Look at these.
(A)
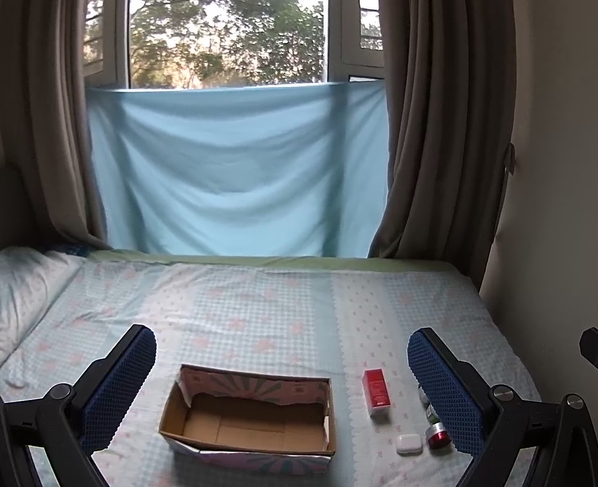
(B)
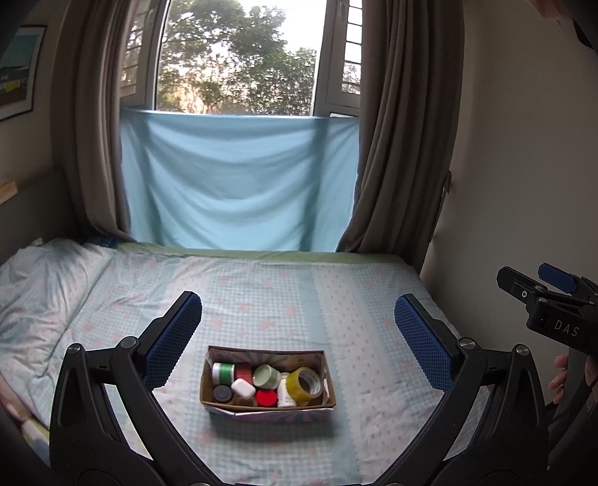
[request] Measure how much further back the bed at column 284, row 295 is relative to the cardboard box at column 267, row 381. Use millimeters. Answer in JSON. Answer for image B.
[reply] {"estimate_mm": 361}
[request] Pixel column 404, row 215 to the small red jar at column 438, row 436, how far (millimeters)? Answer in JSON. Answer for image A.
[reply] {"estimate_mm": 756}
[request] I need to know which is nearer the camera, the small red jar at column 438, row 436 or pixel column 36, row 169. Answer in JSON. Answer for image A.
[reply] {"estimate": "small red jar at column 438, row 436"}
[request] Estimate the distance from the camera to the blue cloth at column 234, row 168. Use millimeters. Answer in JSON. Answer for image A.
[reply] {"estimate_mm": 1159}
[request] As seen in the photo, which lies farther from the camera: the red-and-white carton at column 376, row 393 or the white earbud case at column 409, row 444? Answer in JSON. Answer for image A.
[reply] {"estimate": "red-and-white carton"}
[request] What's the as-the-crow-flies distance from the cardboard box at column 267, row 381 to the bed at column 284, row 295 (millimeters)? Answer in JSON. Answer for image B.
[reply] {"estimate_mm": 387}
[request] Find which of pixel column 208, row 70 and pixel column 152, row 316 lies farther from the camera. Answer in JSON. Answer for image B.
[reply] {"estimate": "pixel column 208, row 70"}
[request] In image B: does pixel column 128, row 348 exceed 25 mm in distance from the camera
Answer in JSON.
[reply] {"estimate": true}
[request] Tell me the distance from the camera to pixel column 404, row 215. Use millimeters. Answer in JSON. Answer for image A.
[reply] {"estimate_mm": 1041}
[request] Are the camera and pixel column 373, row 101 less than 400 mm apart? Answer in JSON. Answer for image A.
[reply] {"estimate": false}
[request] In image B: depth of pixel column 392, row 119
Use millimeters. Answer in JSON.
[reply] {"estimate_mm": 829}
